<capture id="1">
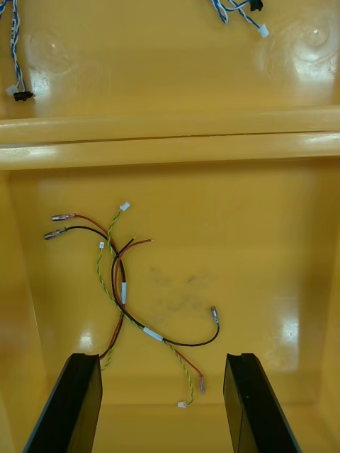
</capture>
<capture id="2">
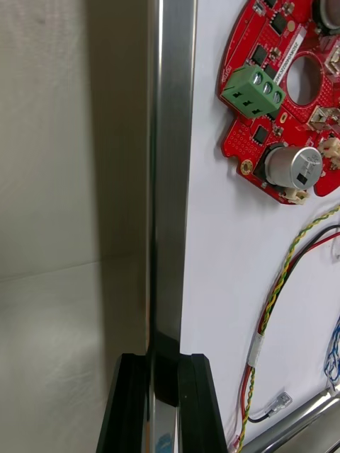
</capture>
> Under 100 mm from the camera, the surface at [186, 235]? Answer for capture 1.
no
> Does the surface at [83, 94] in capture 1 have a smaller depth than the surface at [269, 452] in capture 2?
yes
